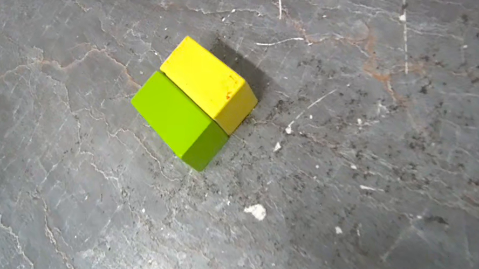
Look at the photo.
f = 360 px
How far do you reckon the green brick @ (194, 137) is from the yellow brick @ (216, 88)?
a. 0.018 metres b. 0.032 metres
b.
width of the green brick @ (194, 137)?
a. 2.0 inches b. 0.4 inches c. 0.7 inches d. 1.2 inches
d.
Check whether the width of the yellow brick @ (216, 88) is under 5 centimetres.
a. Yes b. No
a.
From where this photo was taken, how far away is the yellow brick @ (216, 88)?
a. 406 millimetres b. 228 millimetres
b.
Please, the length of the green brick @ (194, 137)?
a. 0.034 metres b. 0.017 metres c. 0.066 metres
c.
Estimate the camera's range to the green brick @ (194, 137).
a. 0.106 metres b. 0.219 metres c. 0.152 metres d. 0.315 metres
b.
